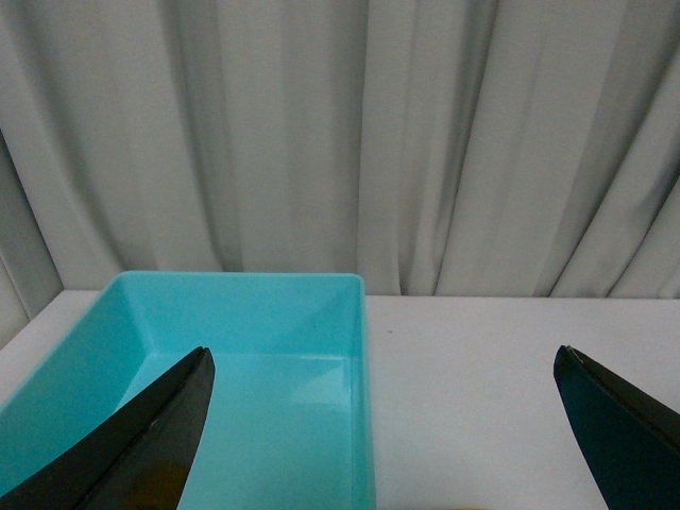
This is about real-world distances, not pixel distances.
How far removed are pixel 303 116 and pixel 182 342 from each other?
269mm

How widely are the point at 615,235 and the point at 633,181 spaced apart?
71mm

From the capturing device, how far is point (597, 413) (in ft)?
0.28

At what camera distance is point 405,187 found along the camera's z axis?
47.1cm

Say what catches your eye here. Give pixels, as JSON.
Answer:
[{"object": "empty teal box", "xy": [359, 352]}]

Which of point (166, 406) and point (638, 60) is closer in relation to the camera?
point (166, 406)

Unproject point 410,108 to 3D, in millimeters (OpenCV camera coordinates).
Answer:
(71, -153, 424)

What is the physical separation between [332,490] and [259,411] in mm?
102

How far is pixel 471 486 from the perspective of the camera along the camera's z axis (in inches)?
13.25

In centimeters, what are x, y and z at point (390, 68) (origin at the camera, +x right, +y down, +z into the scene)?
(4.8, -18.0, 39.5)

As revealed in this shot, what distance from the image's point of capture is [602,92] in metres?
0.41

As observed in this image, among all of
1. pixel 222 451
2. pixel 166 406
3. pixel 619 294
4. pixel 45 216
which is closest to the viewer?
pixel 166 406

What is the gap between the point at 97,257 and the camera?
51.9 centimetres

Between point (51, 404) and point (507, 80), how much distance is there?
1.557ft

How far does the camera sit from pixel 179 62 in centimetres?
40.7

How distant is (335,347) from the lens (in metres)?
0.45

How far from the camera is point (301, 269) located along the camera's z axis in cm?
53.6

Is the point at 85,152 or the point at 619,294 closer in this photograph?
the point at 85,152
